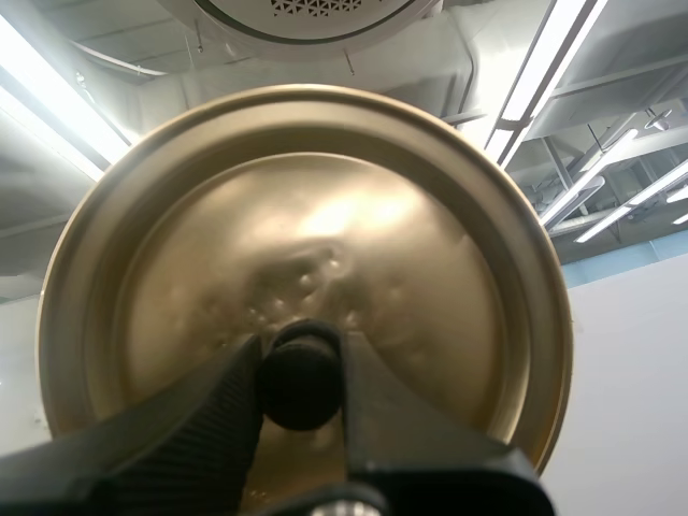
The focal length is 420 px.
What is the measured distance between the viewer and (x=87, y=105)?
1407 millimetres

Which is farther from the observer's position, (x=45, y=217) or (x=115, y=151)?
(x=45, y=217)

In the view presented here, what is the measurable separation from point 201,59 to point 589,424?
2045 millimetres

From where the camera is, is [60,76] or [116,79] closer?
[60,76]

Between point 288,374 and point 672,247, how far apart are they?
6096 millimetres

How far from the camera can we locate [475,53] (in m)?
1.89

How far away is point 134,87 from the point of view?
195.6 centimetres

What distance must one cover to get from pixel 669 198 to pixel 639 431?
4974 mm

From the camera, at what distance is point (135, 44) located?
1.81m

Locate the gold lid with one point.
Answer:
(313, 247)

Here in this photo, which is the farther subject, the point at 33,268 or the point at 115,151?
the point at 33,268

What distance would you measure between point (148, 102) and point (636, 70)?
248.2 cm

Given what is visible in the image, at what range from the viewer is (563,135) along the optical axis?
3306mm

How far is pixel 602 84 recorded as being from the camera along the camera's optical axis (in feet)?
7.31

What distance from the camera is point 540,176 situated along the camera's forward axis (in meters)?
3.80

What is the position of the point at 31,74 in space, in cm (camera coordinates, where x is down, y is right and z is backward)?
(-53.0, -93.1, -120.6)

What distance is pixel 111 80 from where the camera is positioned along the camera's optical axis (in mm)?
1889

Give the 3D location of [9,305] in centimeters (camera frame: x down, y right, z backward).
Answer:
(36.6, -254.8, -308.0)
